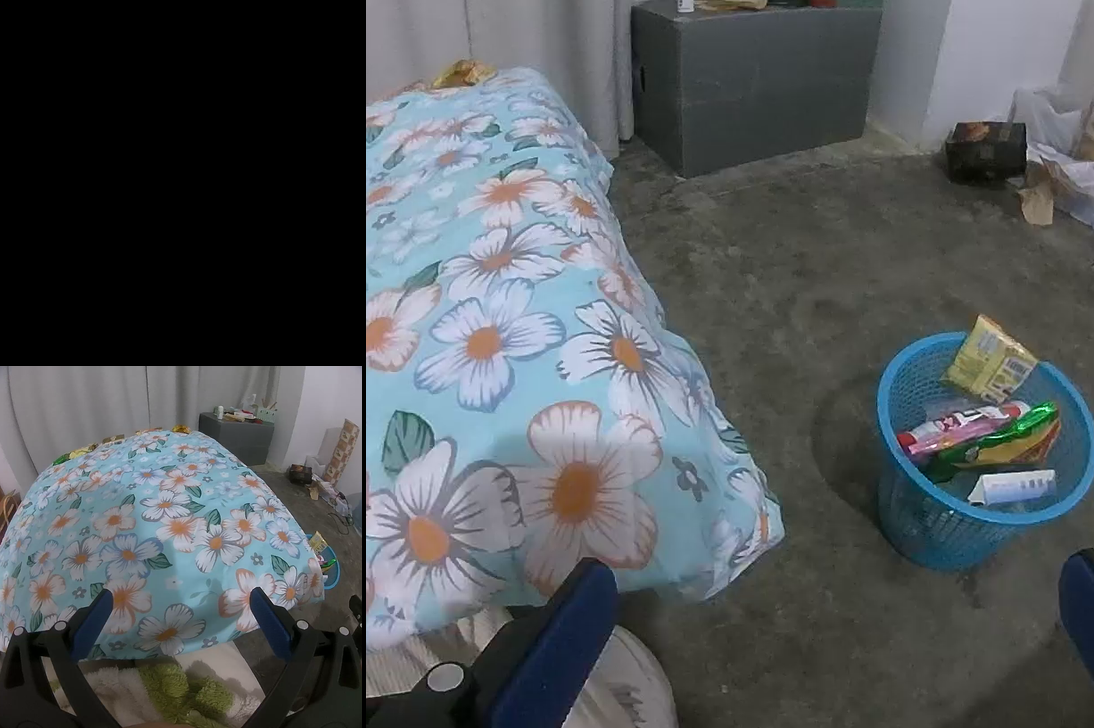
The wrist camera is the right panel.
1. between the green wrapper at (1005, 432) and the yellow snack packet at (989, 357) which is further from camera
It would be the yellow snack packet.
2. I'd like the distance from the camera to the surface at (928, 149).
Estimated at 1402 millimeters.
3. Which of the two, the grey cabinet at (751, 72) or the surface at (859, 113), is further from the camera?
That would be the surface at (859, 113).
